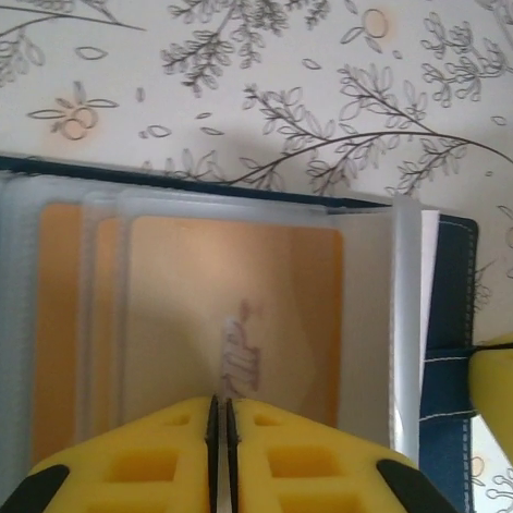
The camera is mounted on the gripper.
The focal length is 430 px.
- As seen in the picture, which way should the gripper move horizontally to make room between itself and the smooth printed table cover at <300, 65>?
- left
- If the gripper moved straight forward, would it pass the top orange card at <233, 294> at a distance of more than 0.8 centimetres? (Y/N)
- Y
- Vertical direction only, in the image: which way is the top orange card at <233, 294> from the smooth printed table cover at <300, 65>, up or down?
- down
